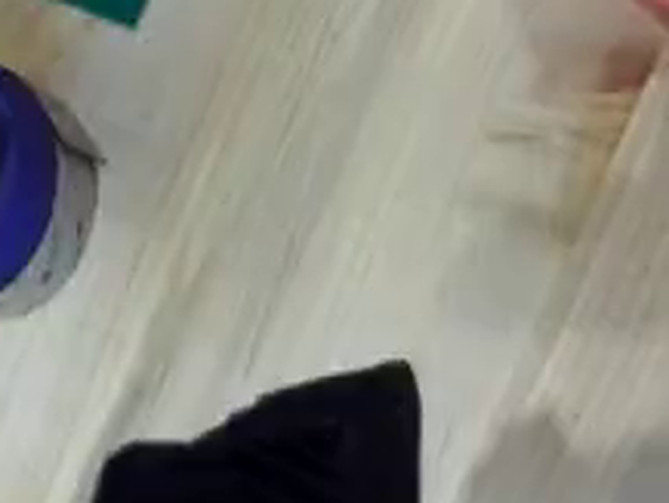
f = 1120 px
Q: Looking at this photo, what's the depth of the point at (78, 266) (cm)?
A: The depth is 45.2 centimetres.
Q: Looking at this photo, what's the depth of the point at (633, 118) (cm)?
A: The depth is 38.0 centimetres.
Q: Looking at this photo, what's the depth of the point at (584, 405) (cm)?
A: The depth is 36.6 centimetres.
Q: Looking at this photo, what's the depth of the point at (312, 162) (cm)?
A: The depth is 42.2 centimetres.
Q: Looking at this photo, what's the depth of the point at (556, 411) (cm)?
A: The depth is 36.9 centimetres.
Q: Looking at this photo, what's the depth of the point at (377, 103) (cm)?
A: The depth is 41.8 centimetres.
